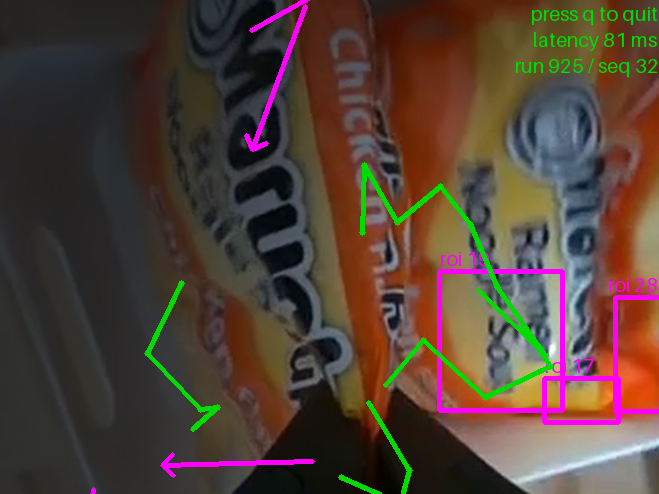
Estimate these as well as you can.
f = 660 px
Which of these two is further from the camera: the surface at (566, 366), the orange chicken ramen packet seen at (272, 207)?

surface at (566, 366)

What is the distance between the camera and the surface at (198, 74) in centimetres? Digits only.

10.8

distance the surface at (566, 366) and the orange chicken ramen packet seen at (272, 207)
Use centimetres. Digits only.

10.7

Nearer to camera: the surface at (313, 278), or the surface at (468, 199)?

surface at (313, 278)

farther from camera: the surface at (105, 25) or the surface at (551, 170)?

surface at (105, 25)

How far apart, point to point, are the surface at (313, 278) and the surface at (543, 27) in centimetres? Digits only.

9.7

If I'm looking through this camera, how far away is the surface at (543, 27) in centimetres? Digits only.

15.6

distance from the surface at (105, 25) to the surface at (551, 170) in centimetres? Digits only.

15.9

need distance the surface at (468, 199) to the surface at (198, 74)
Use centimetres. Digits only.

7.5

